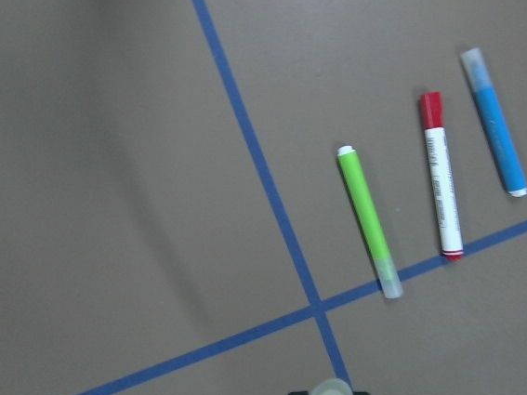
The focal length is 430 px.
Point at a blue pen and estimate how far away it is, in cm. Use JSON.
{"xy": [486, 99], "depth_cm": 37.3}
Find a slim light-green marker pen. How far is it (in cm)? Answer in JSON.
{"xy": [349, 163], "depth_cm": 36.1}
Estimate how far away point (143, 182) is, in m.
0.358
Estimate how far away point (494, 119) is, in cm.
37.3
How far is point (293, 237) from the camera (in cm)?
36.8
